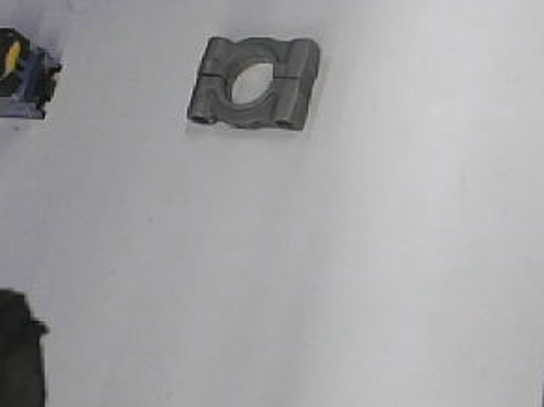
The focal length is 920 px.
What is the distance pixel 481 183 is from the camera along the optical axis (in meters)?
0.33

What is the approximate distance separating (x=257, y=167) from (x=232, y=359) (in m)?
0.08

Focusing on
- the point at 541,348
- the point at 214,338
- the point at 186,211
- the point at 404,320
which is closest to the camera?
the point at 541,348

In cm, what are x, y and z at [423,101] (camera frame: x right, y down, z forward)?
(5.9, -4.0, 35.6)

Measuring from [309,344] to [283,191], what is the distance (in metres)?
0.06

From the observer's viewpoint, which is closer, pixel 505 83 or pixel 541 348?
pixel 541 348

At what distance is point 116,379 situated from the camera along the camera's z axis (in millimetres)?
369

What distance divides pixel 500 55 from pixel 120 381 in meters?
0.20

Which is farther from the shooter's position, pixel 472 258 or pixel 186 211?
pixel 186 211

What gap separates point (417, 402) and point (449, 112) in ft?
0.35

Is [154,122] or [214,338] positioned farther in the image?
[154,122]

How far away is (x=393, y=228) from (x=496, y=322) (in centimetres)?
5.1

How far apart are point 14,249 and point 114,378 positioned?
0.08 metres

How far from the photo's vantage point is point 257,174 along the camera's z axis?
375 mm

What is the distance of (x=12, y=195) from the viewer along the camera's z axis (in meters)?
0.42

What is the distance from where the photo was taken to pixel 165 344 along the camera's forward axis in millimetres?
366

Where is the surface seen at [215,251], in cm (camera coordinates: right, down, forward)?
(-2.2, 1.9, 37.1)

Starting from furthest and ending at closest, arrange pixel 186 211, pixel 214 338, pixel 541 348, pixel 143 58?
1. pixel 143 58
2. pixel 186 211
3. pixel 214 338
4. pixel 541 348

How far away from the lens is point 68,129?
0.42 metres

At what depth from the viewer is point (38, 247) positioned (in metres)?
0.41

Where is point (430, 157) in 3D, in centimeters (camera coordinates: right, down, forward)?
(6.0, -1.7, 34.6)

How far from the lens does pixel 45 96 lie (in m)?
0.43

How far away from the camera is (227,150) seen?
385 millimetres
